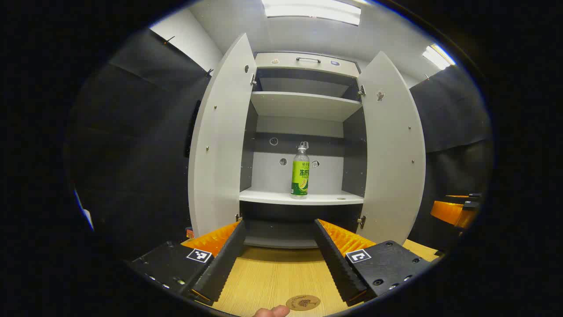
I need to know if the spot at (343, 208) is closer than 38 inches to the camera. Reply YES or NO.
YES
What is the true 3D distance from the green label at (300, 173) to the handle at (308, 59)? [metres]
roughly 0.598 metres
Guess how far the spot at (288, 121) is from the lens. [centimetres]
roughly 71.9 centimetres
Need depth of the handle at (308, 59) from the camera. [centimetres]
roughly 49.3 centimetres
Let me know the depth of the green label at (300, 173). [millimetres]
roughly 475 millimetres
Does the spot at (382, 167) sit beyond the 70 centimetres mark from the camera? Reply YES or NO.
NO
